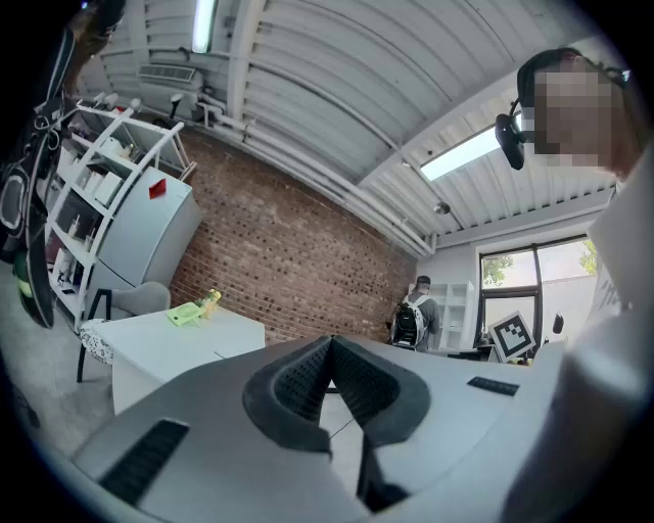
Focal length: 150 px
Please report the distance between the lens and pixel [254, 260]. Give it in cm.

approximately 162.9 centimeters

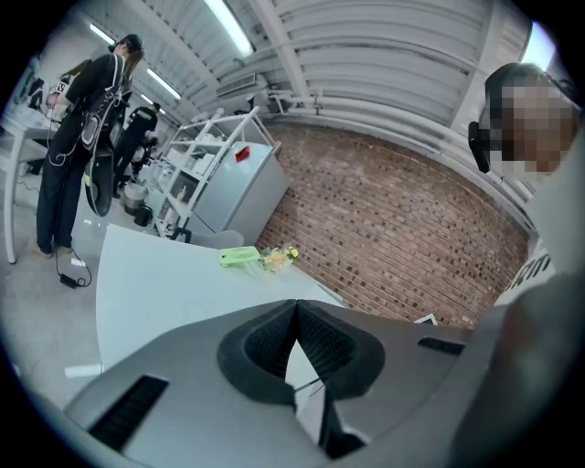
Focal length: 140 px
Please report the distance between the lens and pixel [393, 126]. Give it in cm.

approximately 109.6 centimeters

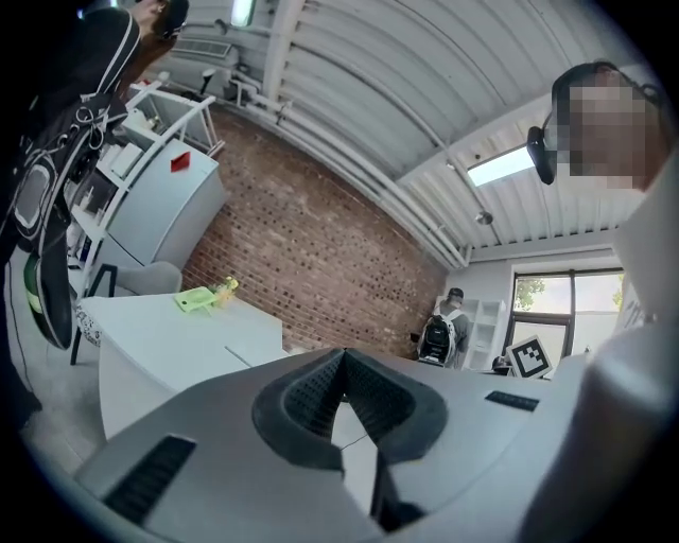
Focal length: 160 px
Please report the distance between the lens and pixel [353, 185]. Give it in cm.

approximately 201.3 centimeters

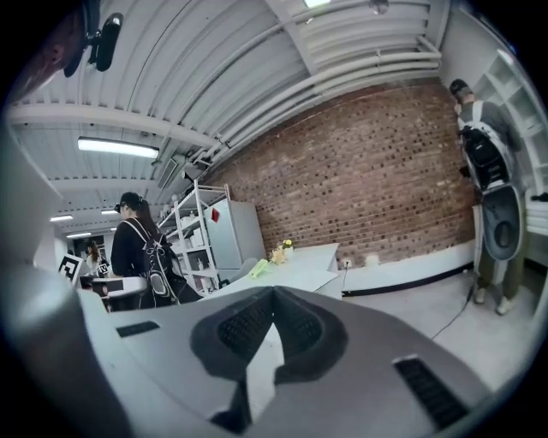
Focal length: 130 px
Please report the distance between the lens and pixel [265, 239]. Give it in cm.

approximately 200.3 centimeters

